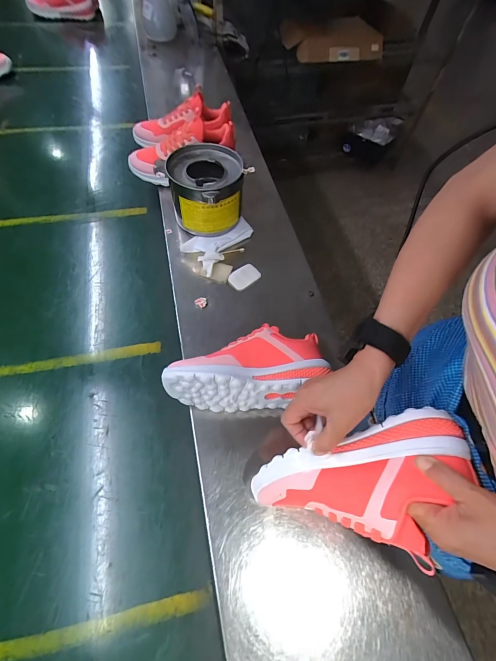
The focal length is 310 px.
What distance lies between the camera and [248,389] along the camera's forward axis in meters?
0.41

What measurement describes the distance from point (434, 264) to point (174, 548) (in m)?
0.45

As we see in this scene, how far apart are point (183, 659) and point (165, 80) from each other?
140.8cm

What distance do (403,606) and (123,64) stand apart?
5.030 ft

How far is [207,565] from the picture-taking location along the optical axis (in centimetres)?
39.2

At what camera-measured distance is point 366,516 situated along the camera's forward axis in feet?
0.97

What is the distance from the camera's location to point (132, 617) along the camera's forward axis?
365 mm

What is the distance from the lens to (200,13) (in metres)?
1.14

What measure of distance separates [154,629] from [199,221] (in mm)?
598

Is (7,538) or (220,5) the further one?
(220,5)

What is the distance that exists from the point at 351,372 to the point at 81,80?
126.8 centimetres

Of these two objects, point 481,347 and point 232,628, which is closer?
point 481,347

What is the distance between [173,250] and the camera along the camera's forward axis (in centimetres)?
61.3

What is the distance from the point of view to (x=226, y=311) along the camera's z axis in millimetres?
557

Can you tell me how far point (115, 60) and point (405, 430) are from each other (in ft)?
4.64

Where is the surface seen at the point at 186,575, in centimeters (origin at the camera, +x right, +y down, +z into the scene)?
(-7.6, 30.5, 38.6)

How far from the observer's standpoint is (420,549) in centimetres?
27.9

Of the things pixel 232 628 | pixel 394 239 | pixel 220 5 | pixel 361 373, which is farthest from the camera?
pixel 394 239

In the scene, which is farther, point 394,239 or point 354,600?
point 394,239

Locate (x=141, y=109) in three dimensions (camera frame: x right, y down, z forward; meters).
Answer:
(-0.322, -0.671, 0.940)

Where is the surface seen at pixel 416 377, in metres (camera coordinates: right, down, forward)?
(0.202, 0.057, 0.372)

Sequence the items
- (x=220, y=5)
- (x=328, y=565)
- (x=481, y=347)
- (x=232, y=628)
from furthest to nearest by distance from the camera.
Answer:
(x=220, y=5), (x=328, y=565), (x=232, y=628), (x=481, y=347)

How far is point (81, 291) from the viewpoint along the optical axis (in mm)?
581
